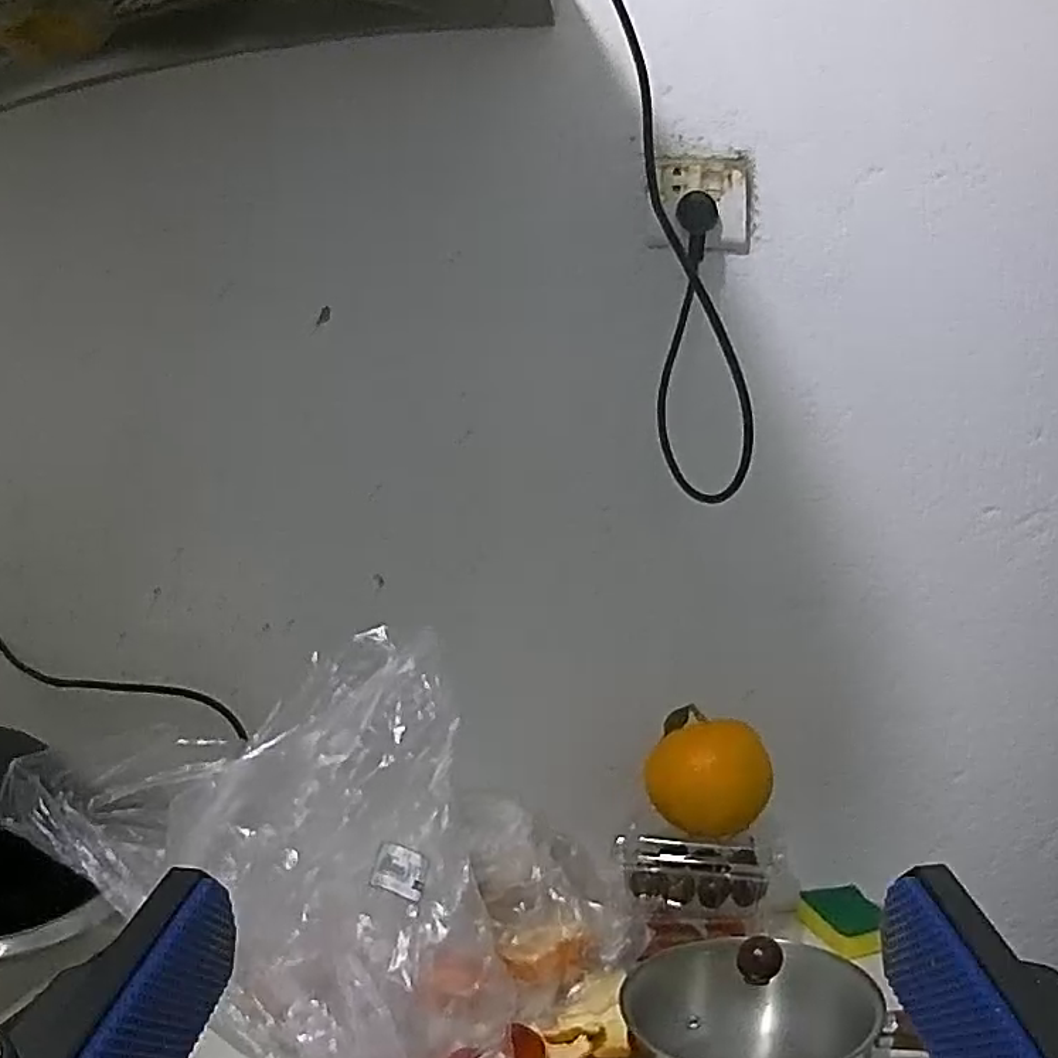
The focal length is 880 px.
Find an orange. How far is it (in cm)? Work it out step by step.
Location: (707, 776)
Edge pixels: (656, 745), (765, 804)
Apparent size = √((765 - 656)² + (804 - 745)²) = 124 px
Physical size ≈ 9.3 cm
Depth = focal length · physical size / apparent size = 880 · 9.3 / 124 = 66.0 cm
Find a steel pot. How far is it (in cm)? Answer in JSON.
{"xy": [754, 1038], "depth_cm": 52.0}
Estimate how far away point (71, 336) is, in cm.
76.0
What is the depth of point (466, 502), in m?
0.748
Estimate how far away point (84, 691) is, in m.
0.795
